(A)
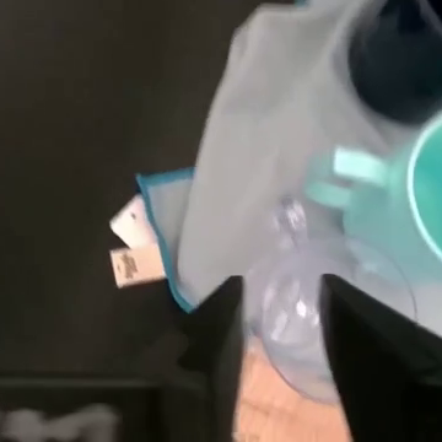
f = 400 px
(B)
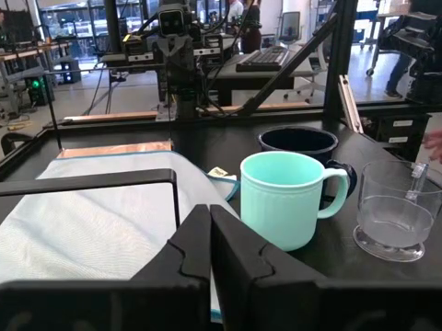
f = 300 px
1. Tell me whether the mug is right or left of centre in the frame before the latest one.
right
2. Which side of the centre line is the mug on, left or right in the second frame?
right
